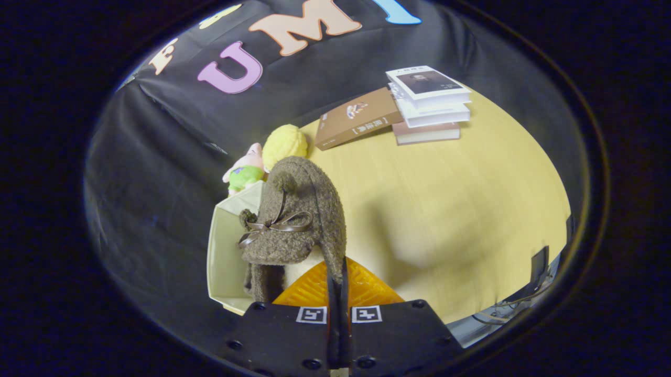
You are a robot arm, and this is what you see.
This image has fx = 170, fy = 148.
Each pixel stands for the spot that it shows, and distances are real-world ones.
1. Pixel (215, 144) to pixel (332, 135), how far? No need to be exact. Answer in a sentence.
The 3D distance between pixel (215, 144) and pixel (332, 135) comes to 820 millimeters.
2. Pixel (388, 170) to pixel (344, 88), how far? No need to be exact. Answer in a sentence.
The 3D distance between pixel (388, 170) and pixel (344, 88) comes to 576 millimeters.
3. Pixel (293, 135) to pixel (238, 283), how far? No need to be exact. Answer in a sentence.
The 3D distance between pixel (293, 135) and pixel (238, 283) comes to 514 millimeters.
4. Between pixel (332, 135) and pixel (238, 283), which is at greater depth? Answer in a sentence.
Ranking pixel (332, 135) and pixel (238, 283) by depth, the farther comes out as pixel (332, 135).
5. Hey, which is nearer the camera, pixel (388, 170) or pixel (344, 88)? Answer in a sentence.
Of pixel (344, 88) and pixel (388, 170), the one nearer the lens is pixel (388, 170).
